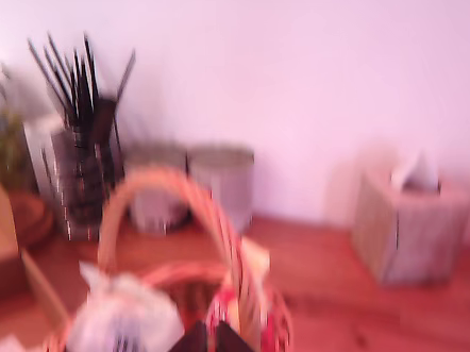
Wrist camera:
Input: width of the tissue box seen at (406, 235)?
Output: approx. 5.4 inches
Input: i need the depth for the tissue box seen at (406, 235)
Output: approx. 23.0 inches
